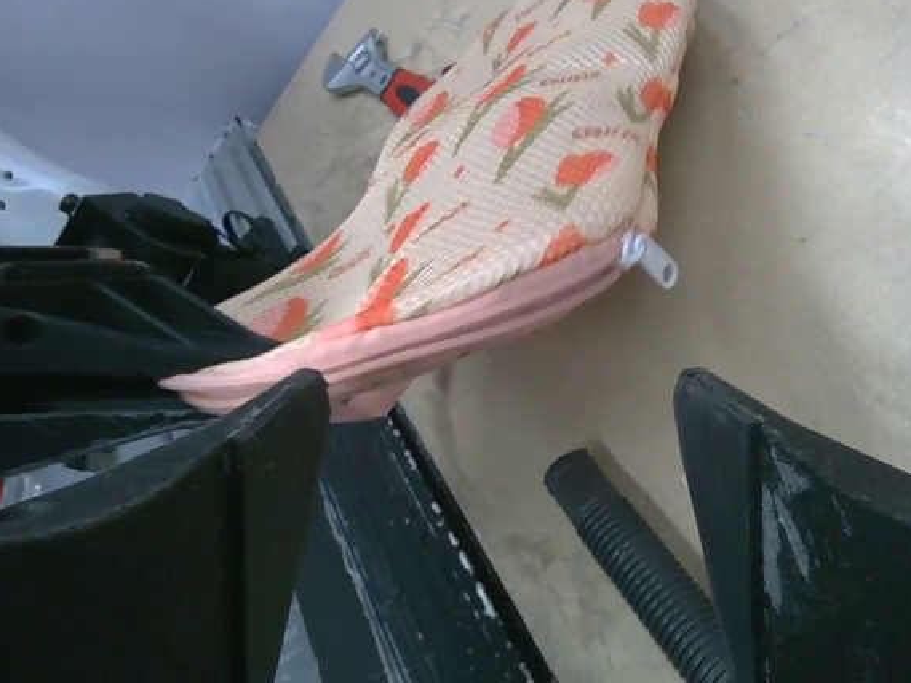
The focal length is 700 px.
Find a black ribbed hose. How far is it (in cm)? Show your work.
Location: (662, 594)
Opposite edges: (619, 588), (669, 552)
Size in pixels = √((669 - 619)² + (588 - 552)²) = 62 px
Real size ≈ 2.3 cm
Distance from the camera = focal length × real size / size in pixels = 700 × 2.3 / 62 = 26.0 cm
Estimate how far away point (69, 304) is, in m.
0.210
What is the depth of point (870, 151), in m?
0.270
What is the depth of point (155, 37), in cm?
64.6
